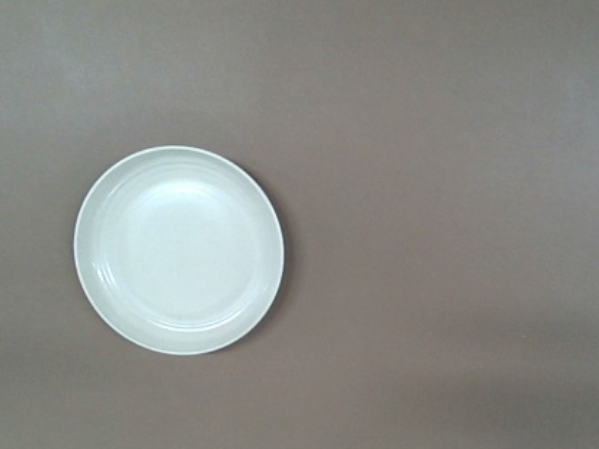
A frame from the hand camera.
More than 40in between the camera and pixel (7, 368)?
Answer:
no
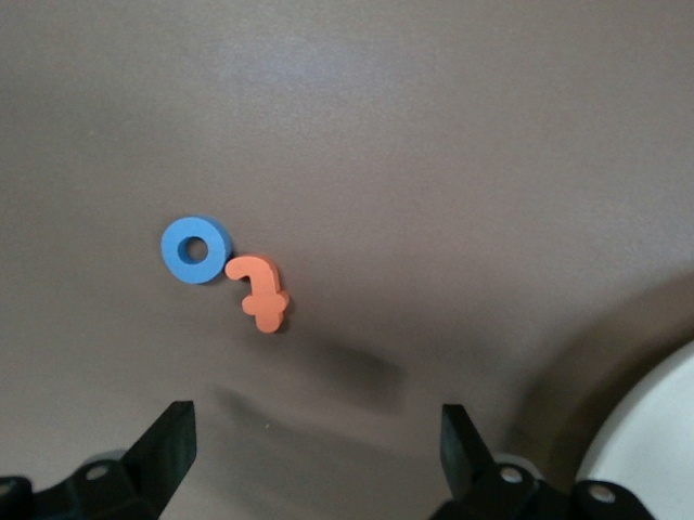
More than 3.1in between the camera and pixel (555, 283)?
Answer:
yes
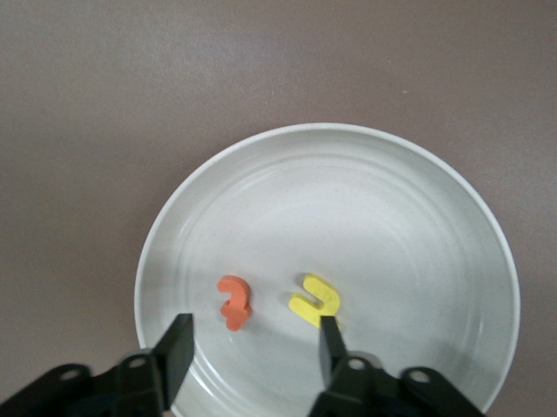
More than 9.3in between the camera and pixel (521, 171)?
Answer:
no
